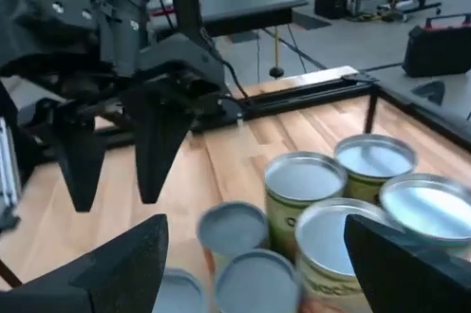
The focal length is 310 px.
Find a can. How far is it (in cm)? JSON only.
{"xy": [305, 175], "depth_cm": 26.2}
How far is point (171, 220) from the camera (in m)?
0.43
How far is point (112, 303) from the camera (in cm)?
6.7
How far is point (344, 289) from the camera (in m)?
0.19
